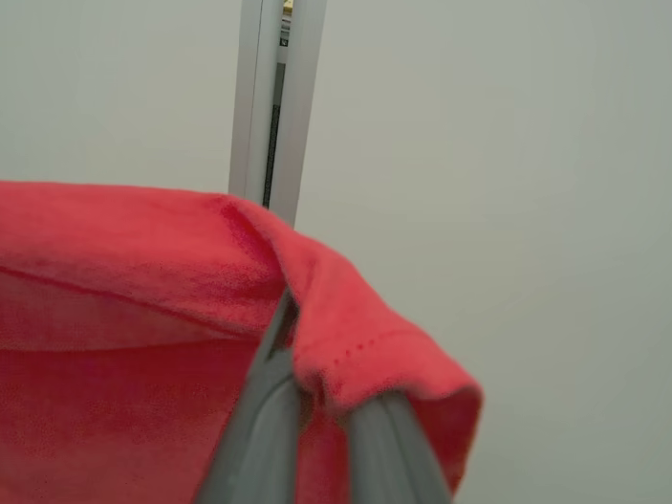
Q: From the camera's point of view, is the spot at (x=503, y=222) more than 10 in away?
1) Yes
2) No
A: 1
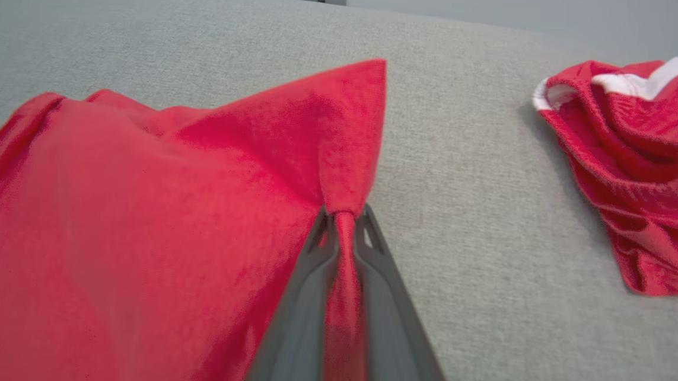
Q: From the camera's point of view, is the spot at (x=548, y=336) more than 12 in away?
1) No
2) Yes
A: 1
